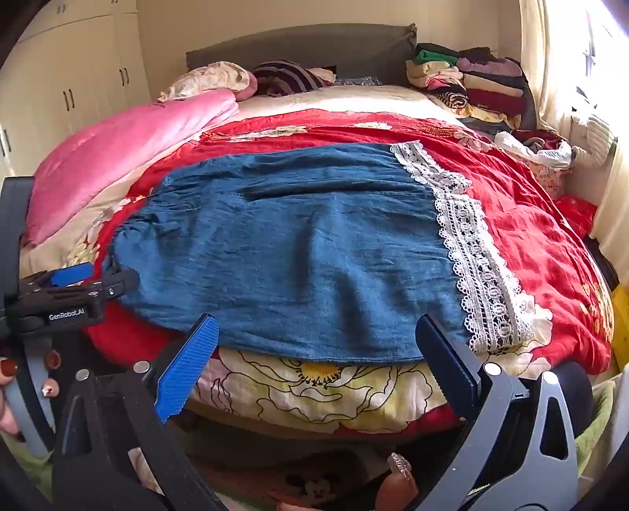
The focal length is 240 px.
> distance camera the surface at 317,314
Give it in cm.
Estimated at 18.9 centimeters.
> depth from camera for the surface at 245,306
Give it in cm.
Depth: 20.2 centimeters.
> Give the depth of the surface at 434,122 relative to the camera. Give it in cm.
Looks like 60.2 centimeters.
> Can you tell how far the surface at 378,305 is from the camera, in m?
Roughly 0.190 meters.
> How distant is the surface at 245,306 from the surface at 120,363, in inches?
~7.1 inches
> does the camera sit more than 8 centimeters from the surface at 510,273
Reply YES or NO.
YES
